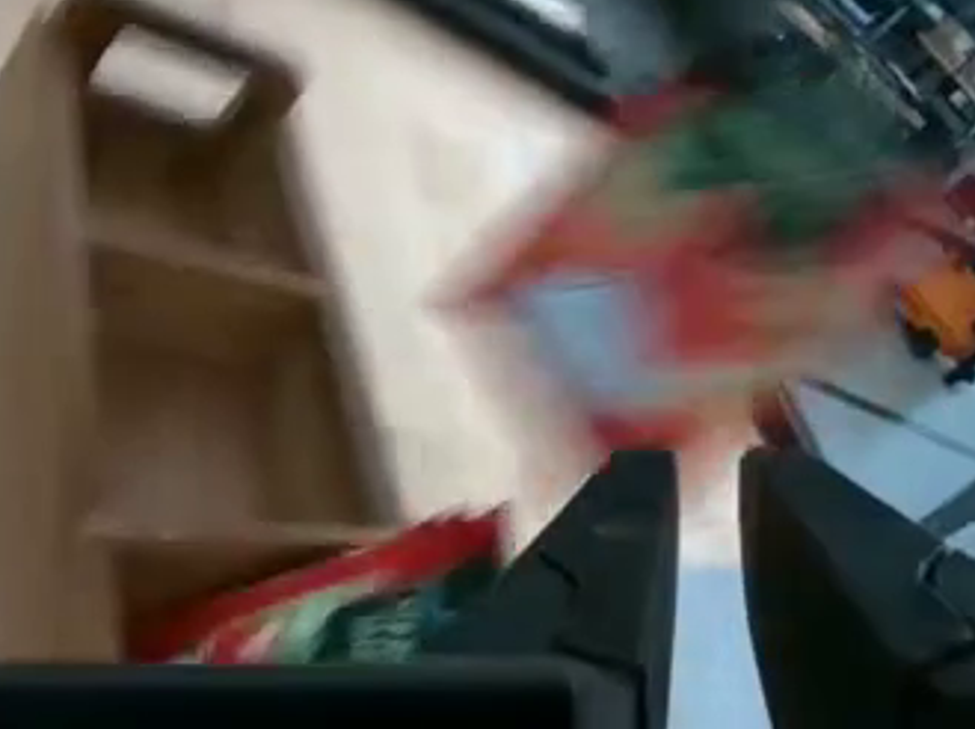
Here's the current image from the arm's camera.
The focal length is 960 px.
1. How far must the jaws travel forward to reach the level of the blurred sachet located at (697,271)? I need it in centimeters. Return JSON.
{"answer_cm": 7.1}
